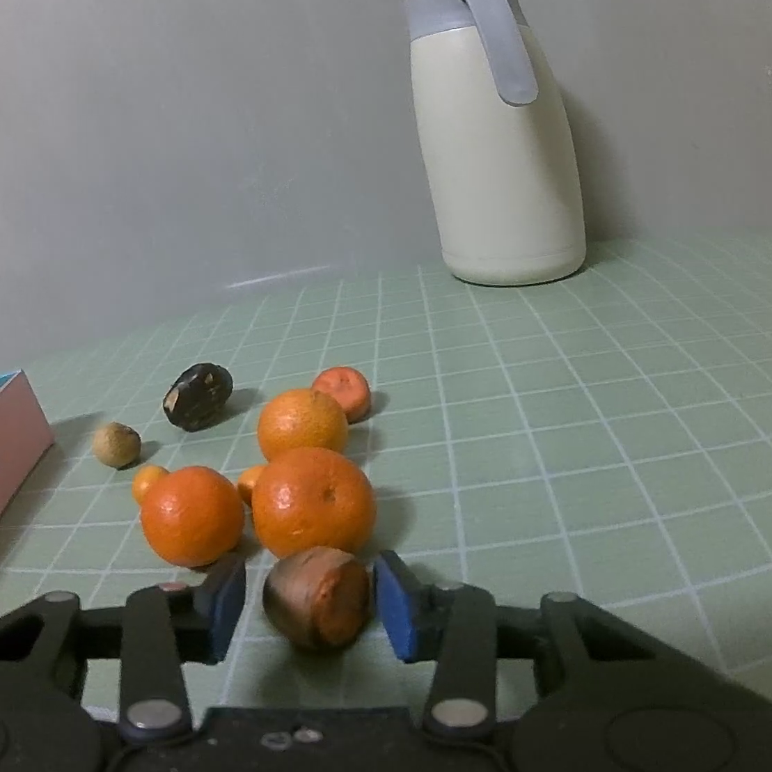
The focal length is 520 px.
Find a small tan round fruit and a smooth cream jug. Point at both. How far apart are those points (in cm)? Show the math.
Small tan round fruit: at (117, 445), depth ~ 27.6 cm
Smooth cream jug: at (503, 159), depth ~ 31.7 cm
Difference across the image ~ 32.3 cm
Depth difference = 31.7 - 27.6 = 4.1 cm
Straight-line distance = sqrt(difference across the image**2 + depth difference**2) = sqrt(32.3**2 + 4.1**2) = 32.6 cm
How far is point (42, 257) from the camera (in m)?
0.573
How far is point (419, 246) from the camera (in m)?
0.492
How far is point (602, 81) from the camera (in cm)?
35.5
